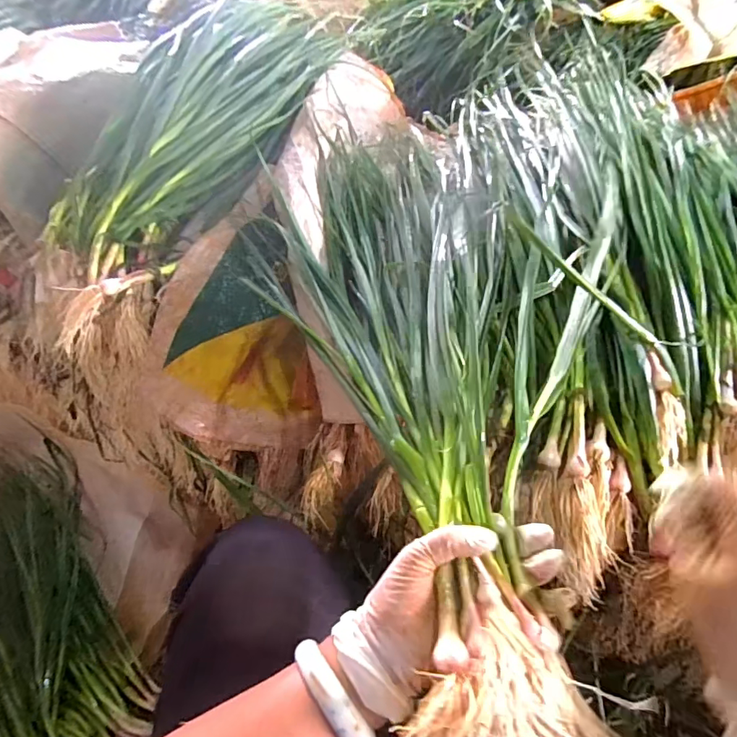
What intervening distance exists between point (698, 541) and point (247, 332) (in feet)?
1.515

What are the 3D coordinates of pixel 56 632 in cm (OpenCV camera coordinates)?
(-46.4, 39.3, 72.4)

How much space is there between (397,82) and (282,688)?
1.082 meters

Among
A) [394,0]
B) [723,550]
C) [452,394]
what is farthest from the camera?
[394,0]

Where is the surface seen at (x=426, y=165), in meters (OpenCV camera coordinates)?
(0.078, -0.271, 0.652)

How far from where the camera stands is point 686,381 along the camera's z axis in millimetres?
436

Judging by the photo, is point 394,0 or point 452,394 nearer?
point 452,394

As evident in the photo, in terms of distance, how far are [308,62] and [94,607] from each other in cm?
89.7

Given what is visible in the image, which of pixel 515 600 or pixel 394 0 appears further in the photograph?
pixel 394 0

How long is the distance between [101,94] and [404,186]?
2.216 feet

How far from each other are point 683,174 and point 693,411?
0.999 feet

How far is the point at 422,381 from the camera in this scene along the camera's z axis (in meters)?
0.417

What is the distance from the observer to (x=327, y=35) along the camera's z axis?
760 mm

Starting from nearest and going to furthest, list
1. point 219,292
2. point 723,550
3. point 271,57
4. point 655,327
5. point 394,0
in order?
1. point 723,550
2. point 655,327
3. point 219,292
4. point 271,57
5. point 394,0

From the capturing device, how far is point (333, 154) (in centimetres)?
63.5

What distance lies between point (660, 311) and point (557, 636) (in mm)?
315

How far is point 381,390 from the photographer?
406 millimetres

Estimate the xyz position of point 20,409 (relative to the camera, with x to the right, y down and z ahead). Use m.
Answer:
(-0.590, 0.071, 0.834)

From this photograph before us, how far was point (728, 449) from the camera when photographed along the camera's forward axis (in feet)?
1.362

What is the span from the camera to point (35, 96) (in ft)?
2.669

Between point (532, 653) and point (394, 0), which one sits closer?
point (532, 653)

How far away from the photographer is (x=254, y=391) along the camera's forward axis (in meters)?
0.583

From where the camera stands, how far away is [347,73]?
2.510ft
